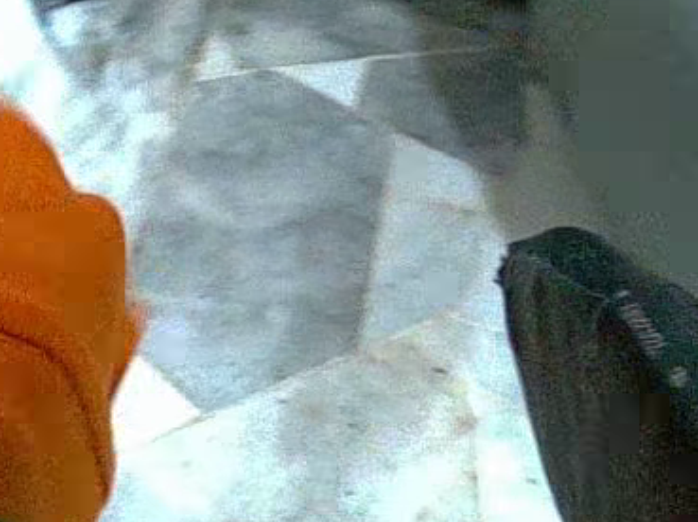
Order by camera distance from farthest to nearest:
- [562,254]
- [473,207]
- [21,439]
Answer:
[473,207]
[562,254]
[21,439]

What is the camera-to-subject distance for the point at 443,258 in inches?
34.80

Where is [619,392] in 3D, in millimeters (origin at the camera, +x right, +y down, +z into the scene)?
(25, 12, 75)

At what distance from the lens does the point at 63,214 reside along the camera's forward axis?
0.11 m

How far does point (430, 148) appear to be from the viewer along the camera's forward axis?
0.97 meters

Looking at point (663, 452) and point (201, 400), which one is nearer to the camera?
point (663, 452)

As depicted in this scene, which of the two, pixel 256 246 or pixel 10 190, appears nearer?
pixel 10 190

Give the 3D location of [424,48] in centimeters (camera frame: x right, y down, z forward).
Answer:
(10.2, -29.3, 106.4)

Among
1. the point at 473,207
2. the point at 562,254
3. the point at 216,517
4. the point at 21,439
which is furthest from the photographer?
the point at 473,207

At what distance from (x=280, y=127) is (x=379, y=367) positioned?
0.36 m

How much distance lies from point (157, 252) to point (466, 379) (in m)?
0.38

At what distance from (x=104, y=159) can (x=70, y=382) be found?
95.5 centimetres

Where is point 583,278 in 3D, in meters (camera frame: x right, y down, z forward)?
(0.024, 0.002, 0.082)

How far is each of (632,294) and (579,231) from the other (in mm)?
18

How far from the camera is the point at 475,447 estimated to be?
2.528ft

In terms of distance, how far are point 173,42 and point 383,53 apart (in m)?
0.31

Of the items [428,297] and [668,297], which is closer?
[668,297]

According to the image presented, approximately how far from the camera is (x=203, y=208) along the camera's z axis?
928 millimetres

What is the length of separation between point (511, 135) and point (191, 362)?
18.83 inches

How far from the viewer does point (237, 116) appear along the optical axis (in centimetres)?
101.1

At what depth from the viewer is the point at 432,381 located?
80.7 centimetres

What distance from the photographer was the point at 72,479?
3.05 inches

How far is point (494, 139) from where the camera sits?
969 mm
